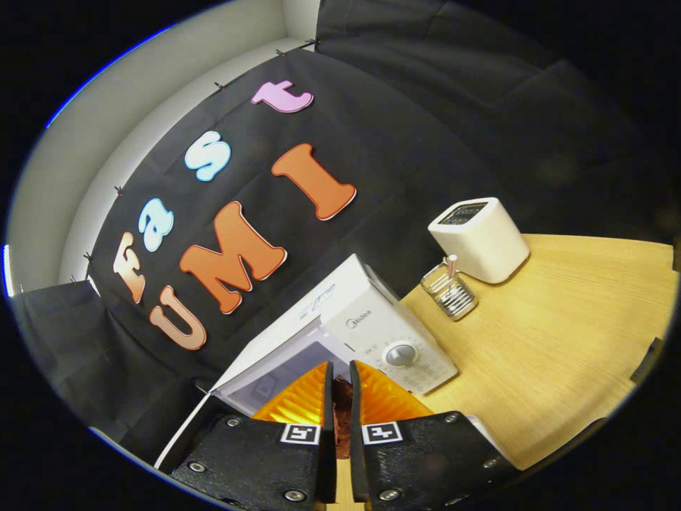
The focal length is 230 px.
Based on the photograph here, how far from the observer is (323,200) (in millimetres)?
747

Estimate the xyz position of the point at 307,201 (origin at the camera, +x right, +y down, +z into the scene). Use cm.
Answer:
(-11.2, -20.9, 74.6)

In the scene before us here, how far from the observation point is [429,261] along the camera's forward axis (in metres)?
0.790

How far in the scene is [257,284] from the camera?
77.4 centimetres

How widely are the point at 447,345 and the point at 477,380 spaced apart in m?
0.138

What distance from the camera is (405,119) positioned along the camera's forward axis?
2.363 feet

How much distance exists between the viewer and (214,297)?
0.777 m

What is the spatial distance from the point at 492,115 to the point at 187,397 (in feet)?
6.473

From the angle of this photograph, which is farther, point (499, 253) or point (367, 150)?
point (367, 150)

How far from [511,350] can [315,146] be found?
855 mm

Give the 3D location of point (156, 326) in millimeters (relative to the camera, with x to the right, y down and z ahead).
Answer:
(-913, 393, 794)

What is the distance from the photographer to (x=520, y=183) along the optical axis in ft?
2.111

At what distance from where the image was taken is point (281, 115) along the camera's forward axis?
0.705 meters

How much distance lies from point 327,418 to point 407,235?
761 millimetres

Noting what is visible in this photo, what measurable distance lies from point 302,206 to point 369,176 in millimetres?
263

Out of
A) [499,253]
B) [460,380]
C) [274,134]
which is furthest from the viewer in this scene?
[274,134]

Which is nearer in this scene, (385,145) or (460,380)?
(460,380)

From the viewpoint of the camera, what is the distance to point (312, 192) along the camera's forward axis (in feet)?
2.432

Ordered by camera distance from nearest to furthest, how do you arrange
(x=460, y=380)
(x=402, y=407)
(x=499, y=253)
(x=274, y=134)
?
(x=402, y=407), (x=460, y=380), (x=499, y=253), (x=274, y=134)

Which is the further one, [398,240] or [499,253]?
[398,240]

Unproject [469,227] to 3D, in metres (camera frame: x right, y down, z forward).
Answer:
(0.248, -0.063, 0.385)

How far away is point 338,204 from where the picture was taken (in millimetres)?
751

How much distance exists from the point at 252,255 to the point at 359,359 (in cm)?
60.2
